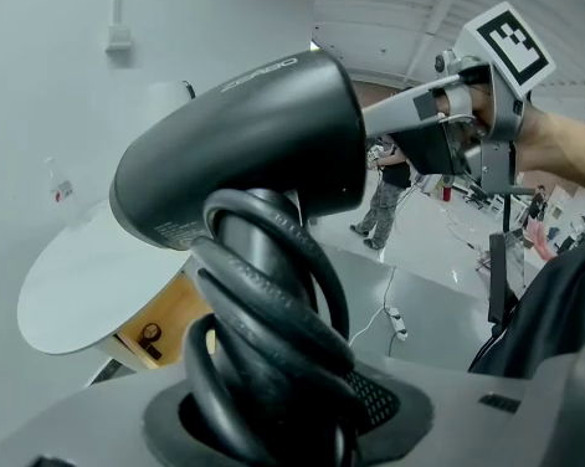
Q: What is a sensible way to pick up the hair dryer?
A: Grip it firmly and lift it slowly, making sure nothing snags and the air openings are not squeezed.
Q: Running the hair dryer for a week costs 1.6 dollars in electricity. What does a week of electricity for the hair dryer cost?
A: 1.6 dollars
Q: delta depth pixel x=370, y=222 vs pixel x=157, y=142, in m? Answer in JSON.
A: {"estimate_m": 2.01}
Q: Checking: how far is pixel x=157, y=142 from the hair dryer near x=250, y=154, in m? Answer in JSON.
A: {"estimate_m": 0.05}
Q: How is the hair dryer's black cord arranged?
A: The cord is wound around the hair dryer's handle.
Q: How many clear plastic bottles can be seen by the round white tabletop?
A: One
